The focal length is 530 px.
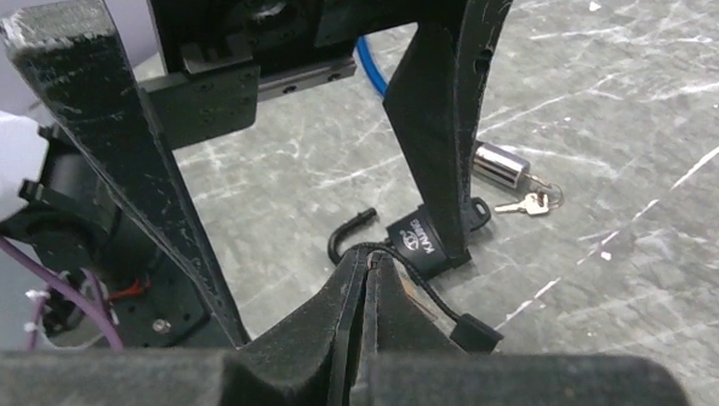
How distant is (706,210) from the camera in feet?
1.22

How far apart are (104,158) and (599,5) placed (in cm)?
49.4

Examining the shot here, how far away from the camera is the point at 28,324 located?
48.5 centimetres

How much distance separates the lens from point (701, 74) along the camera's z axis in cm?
42.5

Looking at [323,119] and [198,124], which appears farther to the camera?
[323,119]

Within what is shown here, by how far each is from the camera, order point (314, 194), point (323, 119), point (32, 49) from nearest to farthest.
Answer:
point (32, 49) → point (314, 194) → point (323, 119)

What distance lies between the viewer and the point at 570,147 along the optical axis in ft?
1.40

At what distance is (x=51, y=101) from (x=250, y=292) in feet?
1.13

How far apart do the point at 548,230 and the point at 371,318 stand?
338 millimetres

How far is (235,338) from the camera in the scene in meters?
0.19

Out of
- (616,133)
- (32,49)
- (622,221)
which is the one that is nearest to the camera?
(32,49)

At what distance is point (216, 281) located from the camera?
174 mm

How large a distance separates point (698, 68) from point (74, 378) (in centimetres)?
51.5

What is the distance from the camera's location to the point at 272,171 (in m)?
0.51

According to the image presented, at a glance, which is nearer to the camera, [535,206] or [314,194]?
[535,206]

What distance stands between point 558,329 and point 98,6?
1.124 ft

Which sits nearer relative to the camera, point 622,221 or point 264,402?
point 264,402

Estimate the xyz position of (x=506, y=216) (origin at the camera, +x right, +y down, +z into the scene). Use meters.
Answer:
(0.118, 0.011, 0.416)

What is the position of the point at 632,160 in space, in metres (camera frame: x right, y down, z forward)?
(0.218, -0.034, 0.406)

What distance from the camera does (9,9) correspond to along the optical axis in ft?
1.86

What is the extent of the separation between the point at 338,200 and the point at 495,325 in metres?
0.17

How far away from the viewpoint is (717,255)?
1.165 feet

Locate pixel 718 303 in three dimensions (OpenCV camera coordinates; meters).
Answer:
(0.243, 0.068, 0.341)
